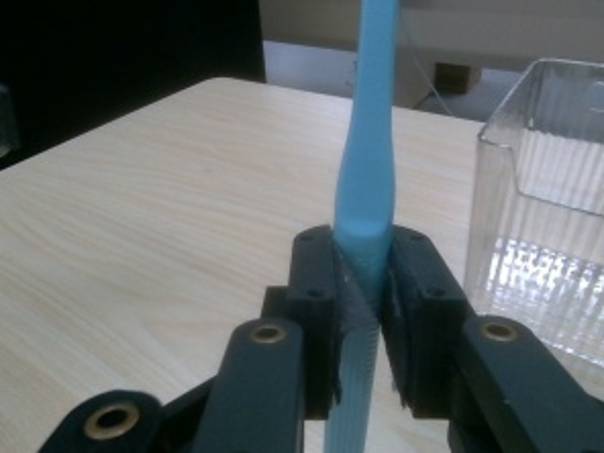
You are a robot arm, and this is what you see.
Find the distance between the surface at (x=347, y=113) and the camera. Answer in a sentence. I'd say 18.8 in.
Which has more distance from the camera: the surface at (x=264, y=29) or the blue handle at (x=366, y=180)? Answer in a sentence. The surface at (x=264, y=29) is the more distant one.
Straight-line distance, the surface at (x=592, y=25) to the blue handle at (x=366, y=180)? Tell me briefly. Close to 58.9 in.
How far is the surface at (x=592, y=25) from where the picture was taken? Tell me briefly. 47.7 in or so.
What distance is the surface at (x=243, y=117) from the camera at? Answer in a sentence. The depth is 19.3 in.
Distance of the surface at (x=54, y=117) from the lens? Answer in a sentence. It's about 43.8 in away.
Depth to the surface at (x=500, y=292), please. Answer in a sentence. The camera is 8.9 in from the surface at (x=500, y=292).
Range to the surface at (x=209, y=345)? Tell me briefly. 9.7 in.
